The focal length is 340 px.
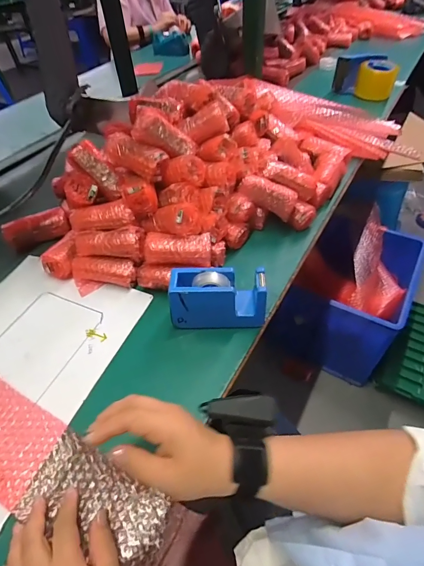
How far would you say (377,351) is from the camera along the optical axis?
102.2 cm

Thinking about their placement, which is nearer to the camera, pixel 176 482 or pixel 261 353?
pixel 176 482

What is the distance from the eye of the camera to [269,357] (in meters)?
1.20

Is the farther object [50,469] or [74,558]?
[50,469]

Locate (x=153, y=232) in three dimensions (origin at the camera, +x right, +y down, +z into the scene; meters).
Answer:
(-0.090, -0.078, 0.520)

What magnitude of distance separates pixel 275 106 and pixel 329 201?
0.24 meters

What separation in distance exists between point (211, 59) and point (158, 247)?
88.3cm

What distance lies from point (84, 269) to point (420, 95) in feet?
8.30

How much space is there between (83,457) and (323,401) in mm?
1069

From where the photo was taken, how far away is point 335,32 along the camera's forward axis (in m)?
1.36

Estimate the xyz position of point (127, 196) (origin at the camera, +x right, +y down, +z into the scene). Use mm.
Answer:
(-126, -128, 504)

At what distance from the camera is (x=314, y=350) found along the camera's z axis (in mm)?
1145

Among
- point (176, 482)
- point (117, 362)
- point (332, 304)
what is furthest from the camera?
point (332, 304)

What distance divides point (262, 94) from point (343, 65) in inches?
18.49

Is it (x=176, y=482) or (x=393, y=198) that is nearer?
(x=176, y=482)

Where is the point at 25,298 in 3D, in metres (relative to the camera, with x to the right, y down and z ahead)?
(-0.291, 0.025, 0.529)

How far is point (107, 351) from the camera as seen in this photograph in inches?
18.28

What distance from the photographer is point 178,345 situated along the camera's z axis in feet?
1.61

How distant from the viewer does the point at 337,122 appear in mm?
827

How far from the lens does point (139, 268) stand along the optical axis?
1.729 ft

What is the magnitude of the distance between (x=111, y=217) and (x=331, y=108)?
0.63 m

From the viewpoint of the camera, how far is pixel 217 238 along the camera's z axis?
54.8 centimetres

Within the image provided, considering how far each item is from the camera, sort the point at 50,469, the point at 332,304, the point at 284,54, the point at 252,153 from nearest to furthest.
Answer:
the point at 50,469, the point at 252,153, the point at 332,304, the point at 284,54
